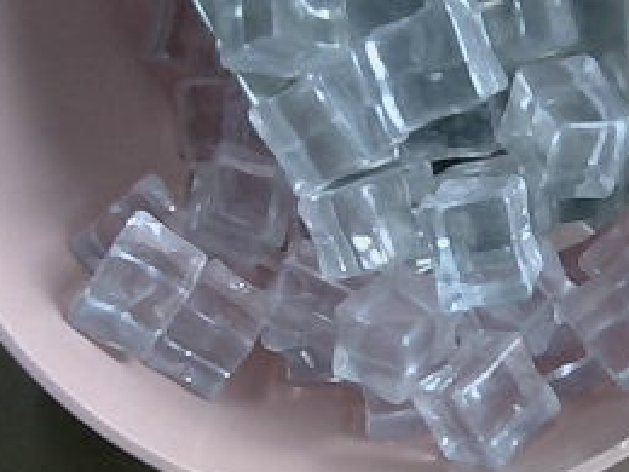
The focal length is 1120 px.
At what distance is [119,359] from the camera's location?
0.267 metres

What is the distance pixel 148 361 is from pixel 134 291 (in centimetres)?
1.7

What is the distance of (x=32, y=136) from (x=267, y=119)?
0.064 metres

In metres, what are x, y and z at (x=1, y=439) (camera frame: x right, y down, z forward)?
(-0.092, 0.060, 0.337)

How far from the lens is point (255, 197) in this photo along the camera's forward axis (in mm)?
275

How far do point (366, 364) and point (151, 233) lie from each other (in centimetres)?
6.0

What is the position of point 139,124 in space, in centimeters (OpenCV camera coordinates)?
(-4.7, -3.0, 31.8)

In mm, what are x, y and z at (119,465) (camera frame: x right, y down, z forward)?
(-57, 68, 334)

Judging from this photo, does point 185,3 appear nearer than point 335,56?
No

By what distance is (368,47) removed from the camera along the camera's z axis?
0.802 ft

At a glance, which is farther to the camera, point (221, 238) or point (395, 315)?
point (221, 238)

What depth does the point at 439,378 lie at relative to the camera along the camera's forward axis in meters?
0.251

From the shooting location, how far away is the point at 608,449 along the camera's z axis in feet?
0.749

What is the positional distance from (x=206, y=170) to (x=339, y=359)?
0.058 m

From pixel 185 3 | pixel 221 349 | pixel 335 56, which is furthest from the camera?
pixel 185 3

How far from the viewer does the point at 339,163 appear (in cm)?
24.7

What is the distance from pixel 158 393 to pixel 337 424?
0.153ft

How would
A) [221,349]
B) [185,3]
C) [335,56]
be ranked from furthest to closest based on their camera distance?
1. [185,3]
2. [221,349]
3. [335,56]

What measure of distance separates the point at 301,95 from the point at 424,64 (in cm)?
2.8

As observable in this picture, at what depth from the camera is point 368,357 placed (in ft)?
0.839

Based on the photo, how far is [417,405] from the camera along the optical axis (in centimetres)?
25.3

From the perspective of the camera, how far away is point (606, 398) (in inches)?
9.91

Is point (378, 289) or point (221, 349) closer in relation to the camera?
point (378, 289)
